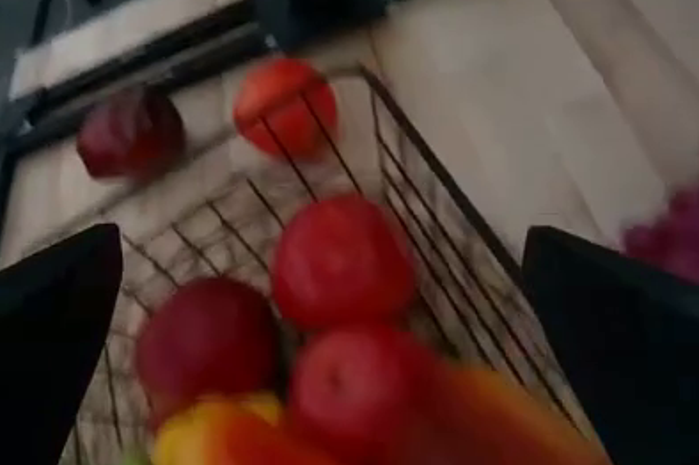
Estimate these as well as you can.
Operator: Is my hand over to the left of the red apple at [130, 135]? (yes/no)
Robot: No
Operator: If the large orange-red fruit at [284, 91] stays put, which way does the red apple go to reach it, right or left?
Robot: Right
